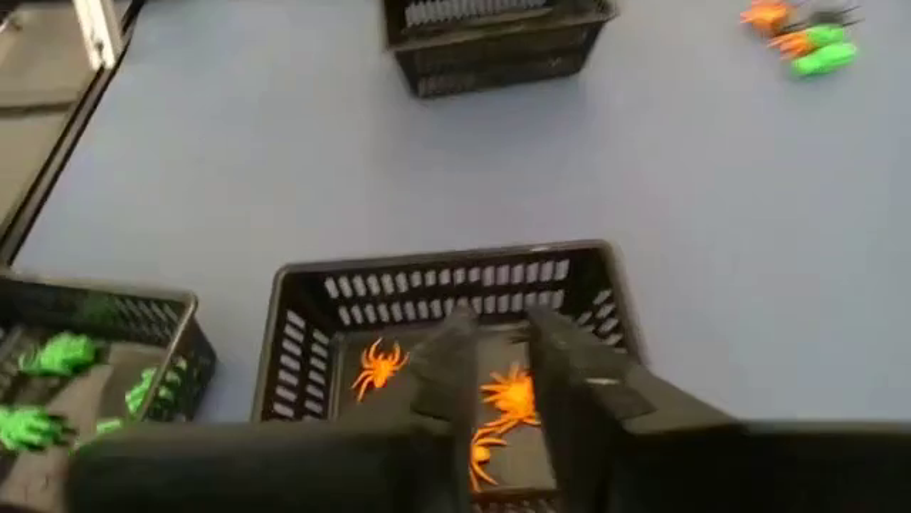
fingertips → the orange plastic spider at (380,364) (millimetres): 143
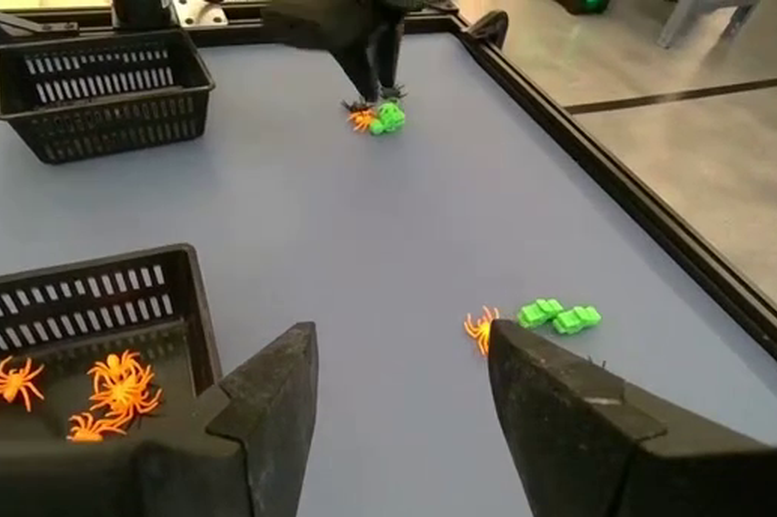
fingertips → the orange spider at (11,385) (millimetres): 249
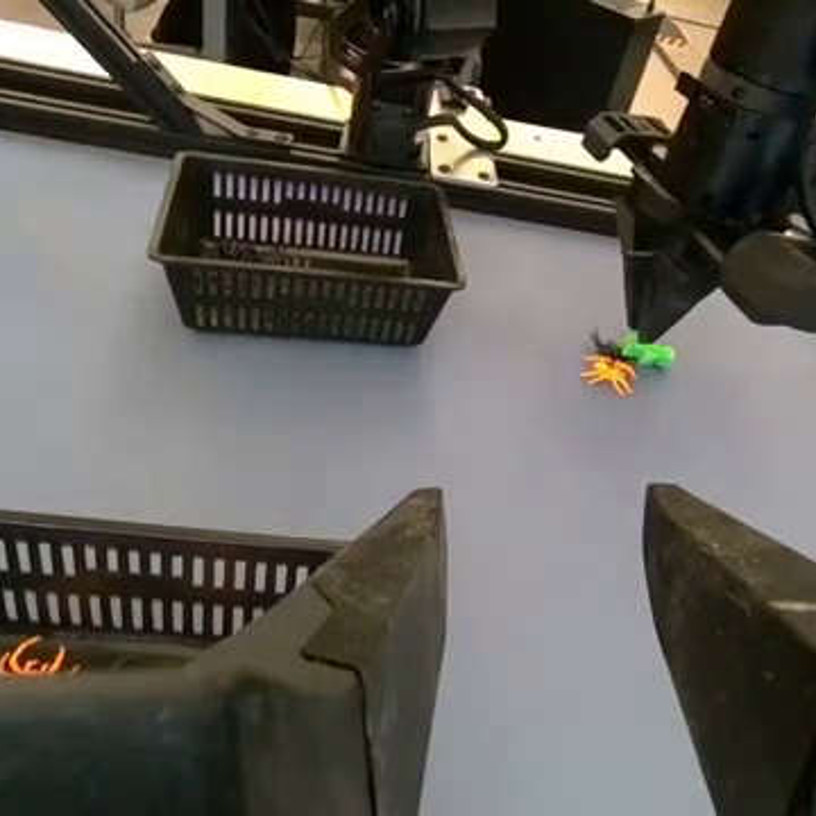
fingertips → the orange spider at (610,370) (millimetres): 344
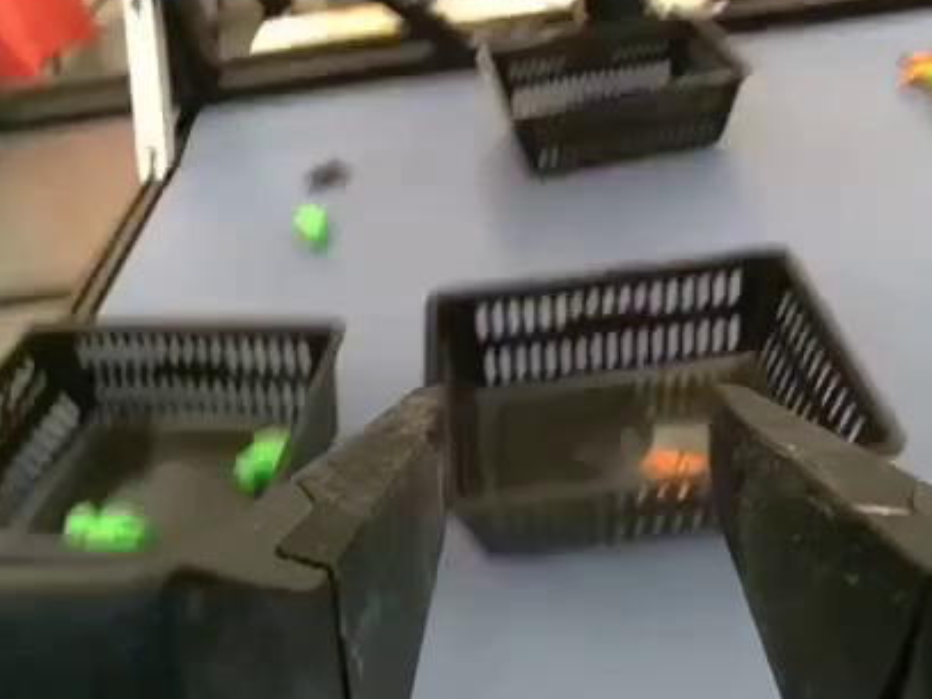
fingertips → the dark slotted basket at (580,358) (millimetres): 226
